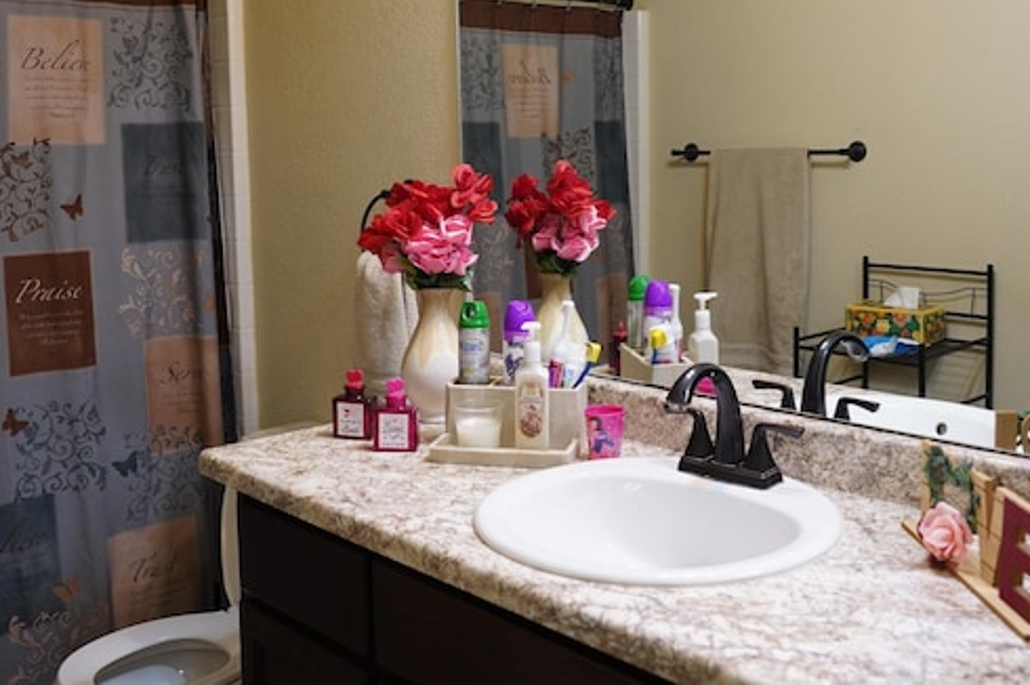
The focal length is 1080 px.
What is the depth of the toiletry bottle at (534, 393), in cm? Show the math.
Edge pixels: (531, 321), (531, 449)
Actual size ≈ 19.2 cm
Apparent size = 449 − 321 = 128 px
Depth = focal length × actual size ÷ apparent size = 1080 × 19.2 ÷ 128 = 162.0 cm
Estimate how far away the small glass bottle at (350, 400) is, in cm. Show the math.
Edge pixels: (353, 368), (351, 439)
Actual size ≈ 11.8 cm
Apparent size = √((353 − 351)² + (439 − 368)²) = 71 px
Depth = focal length × actual size ÷ apparent size = 1080 × 11.8 ÷ 71 = 179.5 cm
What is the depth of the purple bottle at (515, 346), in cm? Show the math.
Edge pixels: (523, 299), (508, 382)
Actual size ≈ 14.1 cm
Apparent size = √((523 − 508)² + (382 − 299)²) = 84 px
Depth = focal length × actual size ÷ apparent size = 1080 × 14.1 ÷ 84 = 181.3 cm
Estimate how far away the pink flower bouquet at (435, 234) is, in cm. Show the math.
Edge pixels: (363, 222), (493, 222)
Actual size ≈ 21.7 cm
Apparent size = 493 − 363 = 130 px
Depth = focal length × actual size ÷ apparent size = 1080 × 21.7 ÷ 130 = 180.3 cm
